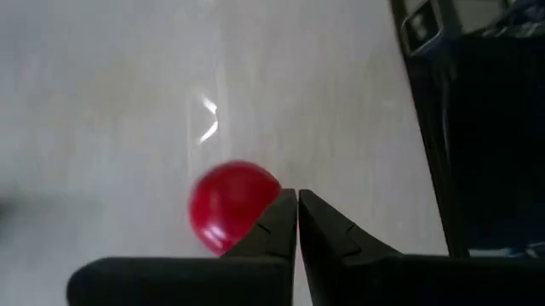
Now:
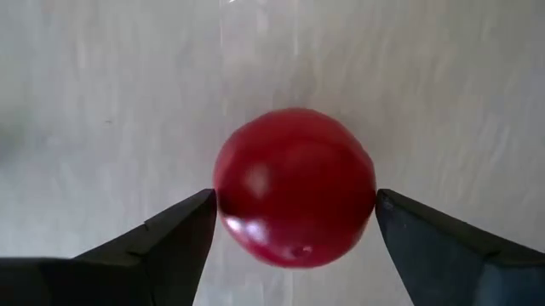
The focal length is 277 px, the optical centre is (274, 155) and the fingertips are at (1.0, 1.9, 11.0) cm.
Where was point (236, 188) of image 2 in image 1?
[202, 210]
